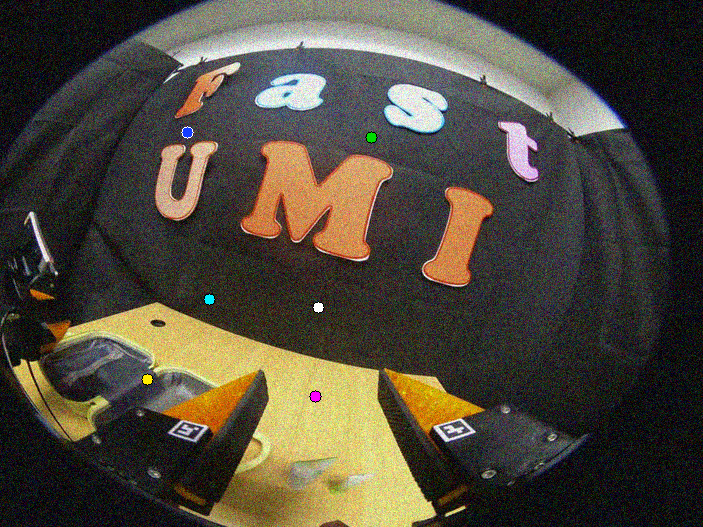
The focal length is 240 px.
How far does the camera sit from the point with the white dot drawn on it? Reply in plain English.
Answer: Around 63.8 cm.
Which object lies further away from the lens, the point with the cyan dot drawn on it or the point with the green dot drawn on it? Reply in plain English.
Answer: Farther: the point with the cyan dot drawn on it
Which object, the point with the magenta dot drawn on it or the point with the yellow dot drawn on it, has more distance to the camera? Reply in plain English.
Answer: The point with the magenta dot drawn on it, by depth.
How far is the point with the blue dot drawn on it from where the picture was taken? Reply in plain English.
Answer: Estimated at 53.6 cm.
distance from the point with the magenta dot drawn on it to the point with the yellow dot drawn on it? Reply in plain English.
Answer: Roughly 39.2 cm in a straight line.
